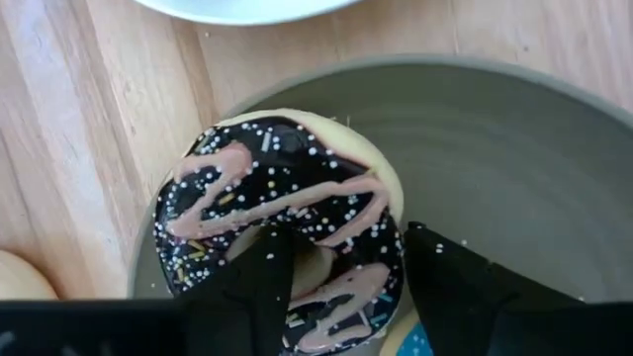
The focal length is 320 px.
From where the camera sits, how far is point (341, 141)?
85 millimetres

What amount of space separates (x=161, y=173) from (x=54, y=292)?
0.311 feet

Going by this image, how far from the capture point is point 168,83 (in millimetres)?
133

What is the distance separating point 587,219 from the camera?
0.098 meters

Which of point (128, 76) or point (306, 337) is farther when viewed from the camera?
point (128, 76)

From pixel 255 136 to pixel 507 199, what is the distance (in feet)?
0.270

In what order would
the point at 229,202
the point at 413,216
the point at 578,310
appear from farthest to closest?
the point at 413,216
the point at 229,202
the point at 578,310

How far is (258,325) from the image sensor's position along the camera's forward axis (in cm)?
6.4

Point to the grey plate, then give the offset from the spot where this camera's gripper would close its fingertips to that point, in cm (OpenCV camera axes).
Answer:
[514,148], offset (5.2, -2.8, -0.9)

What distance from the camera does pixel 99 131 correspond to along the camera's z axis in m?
0.145

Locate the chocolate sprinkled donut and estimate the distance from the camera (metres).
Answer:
[287, 222], 0.088 metres

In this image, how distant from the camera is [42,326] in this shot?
36 millimetres

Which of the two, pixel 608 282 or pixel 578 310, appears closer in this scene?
pixel 578 310

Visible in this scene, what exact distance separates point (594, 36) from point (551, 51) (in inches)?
0.46

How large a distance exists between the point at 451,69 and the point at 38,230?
0.206m

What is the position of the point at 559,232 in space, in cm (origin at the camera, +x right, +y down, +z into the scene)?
(7.7, 1.7, 10.1)

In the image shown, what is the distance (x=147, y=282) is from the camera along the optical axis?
15.0 centimetres

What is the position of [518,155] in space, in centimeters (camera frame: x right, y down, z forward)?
(6.4, -0.7, 10.0)

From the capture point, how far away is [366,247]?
0.088 meters
